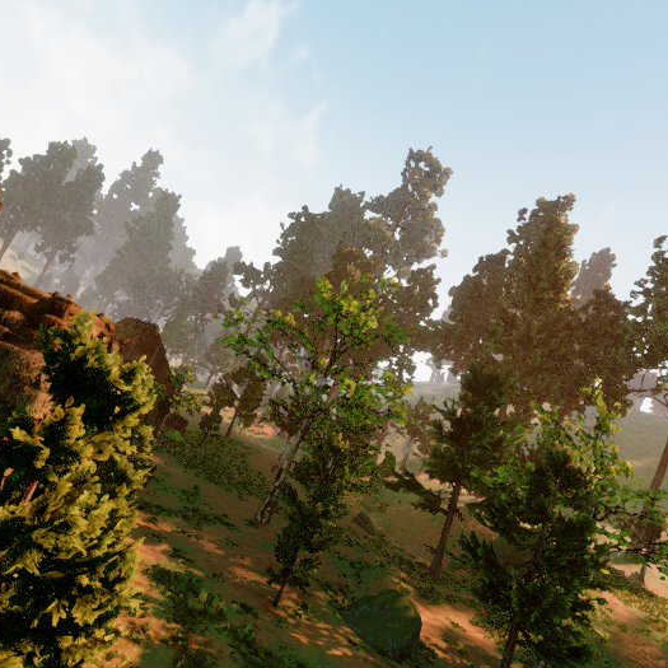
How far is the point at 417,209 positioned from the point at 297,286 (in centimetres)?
3240

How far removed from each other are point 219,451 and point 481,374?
2083cm

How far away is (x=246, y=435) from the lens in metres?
51.1

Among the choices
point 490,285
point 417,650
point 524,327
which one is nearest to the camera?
point 417,650

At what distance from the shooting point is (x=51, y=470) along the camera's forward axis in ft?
11.1

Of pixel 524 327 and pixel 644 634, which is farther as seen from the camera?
pixel 524 327

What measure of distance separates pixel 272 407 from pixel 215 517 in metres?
14.8

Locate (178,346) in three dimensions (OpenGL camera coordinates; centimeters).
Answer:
(-2920, -246, -7444)

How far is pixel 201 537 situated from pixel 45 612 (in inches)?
595

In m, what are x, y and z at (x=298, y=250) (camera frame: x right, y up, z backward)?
(-6.04, 13.70, -66.99)

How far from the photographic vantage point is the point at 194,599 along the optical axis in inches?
447

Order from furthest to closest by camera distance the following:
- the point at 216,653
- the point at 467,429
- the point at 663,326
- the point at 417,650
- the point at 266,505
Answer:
the point at 663,326
the point at 467,429
the point at 266,505
the point at 417,650
the point at 216,653

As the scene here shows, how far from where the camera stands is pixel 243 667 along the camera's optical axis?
390 inches

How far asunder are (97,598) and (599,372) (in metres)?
46.3

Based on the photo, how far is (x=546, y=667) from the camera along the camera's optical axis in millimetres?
16701

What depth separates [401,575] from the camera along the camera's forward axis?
2277 centimetres

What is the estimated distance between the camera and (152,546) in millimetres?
13939

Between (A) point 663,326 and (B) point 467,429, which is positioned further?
(A) point 663,326

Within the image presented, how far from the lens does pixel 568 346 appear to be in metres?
42.8

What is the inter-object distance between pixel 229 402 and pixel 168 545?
2540 centimetres

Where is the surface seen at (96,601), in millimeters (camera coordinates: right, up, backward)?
(-2207, -2476, -3576)

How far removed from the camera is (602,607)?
22187 millimetres

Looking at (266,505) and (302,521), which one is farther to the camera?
(266,505)
